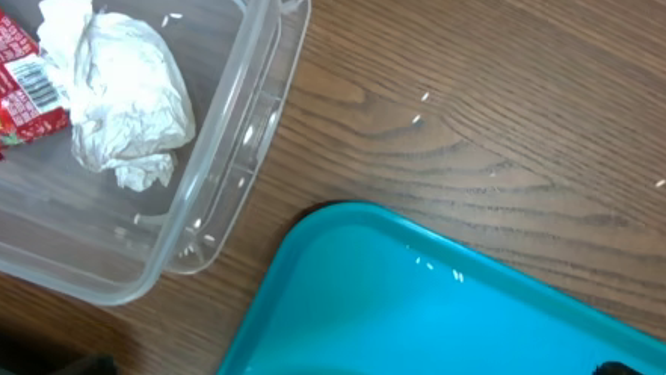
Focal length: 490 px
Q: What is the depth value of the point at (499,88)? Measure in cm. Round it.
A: 31 centimeters
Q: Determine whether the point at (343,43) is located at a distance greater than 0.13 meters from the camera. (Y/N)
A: Y
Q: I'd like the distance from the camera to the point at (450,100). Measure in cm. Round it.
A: 31 centimeters
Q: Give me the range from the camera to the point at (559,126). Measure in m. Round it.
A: 0.31 meters
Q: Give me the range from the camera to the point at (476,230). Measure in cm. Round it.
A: 30 centimeters
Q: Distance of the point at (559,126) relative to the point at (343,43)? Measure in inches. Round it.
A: 6 inches
